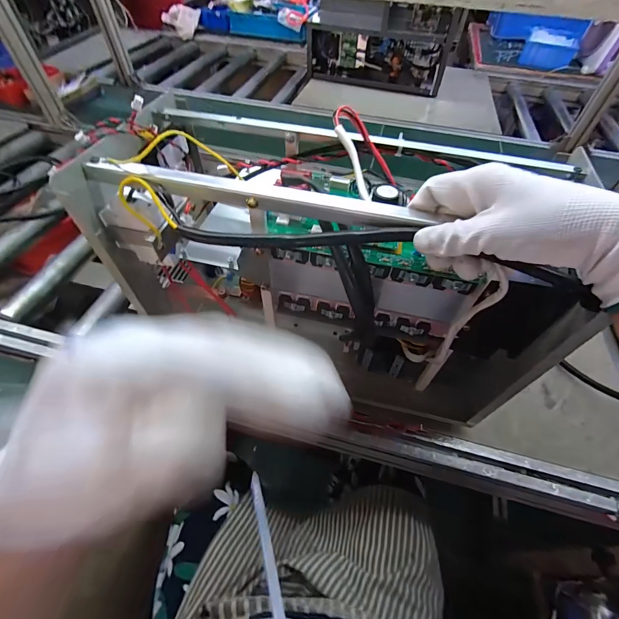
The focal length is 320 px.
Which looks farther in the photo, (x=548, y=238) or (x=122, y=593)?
(x=122, y=593)

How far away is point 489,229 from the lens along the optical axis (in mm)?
198

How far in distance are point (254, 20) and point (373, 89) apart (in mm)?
838

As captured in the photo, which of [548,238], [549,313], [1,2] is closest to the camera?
[548,238]

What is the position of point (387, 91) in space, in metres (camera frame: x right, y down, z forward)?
(0.329, -0.907, 1.299)

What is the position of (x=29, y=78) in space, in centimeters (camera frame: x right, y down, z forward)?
(-76.5, -63.5, 89.6)

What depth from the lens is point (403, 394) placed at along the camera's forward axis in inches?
18.93

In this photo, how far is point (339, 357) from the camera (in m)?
0.485

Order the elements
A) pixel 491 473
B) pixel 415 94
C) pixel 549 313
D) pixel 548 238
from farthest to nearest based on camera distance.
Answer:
pixel 415 94 → pixel 491 473 → pixel 549 313 → pixel 548 238

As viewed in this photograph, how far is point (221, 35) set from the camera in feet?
5.368

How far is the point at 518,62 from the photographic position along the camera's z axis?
1388 millimetres

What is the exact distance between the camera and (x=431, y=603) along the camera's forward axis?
46.2 cm

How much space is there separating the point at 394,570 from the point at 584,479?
293mm

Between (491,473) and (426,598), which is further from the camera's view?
(426,598)

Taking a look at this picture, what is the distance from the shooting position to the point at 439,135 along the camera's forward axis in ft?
3.336

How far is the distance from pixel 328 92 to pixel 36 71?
0.930 m

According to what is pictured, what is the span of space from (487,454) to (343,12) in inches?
59.58

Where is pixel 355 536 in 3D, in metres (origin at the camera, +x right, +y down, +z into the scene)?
(0.077, 0.370, 0.533)

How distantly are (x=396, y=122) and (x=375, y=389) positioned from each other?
102.2cm

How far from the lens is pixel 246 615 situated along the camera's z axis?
25.9 cm

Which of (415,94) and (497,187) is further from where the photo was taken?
(415,94)

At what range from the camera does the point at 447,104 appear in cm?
115.6

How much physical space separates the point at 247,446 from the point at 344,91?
141.5 cm
